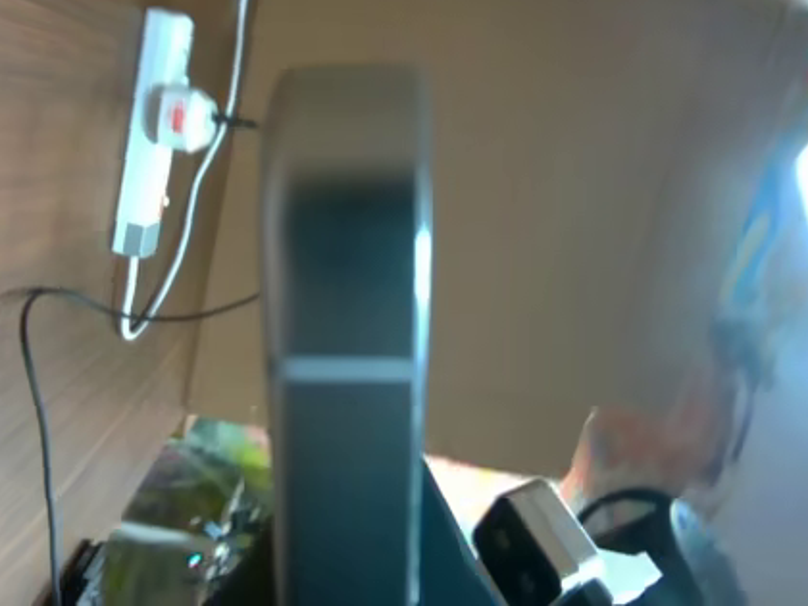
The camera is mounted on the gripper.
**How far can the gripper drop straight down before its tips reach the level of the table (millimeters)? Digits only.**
199

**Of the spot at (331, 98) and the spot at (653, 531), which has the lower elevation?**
spot at (331, 98)

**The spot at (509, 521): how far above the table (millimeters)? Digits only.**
279

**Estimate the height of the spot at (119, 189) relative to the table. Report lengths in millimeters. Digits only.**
0

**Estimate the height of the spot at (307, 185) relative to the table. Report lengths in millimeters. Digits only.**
185

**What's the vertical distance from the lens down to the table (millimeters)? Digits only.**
189

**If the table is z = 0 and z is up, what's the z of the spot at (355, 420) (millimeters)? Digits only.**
193

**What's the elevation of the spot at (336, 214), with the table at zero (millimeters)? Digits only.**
188

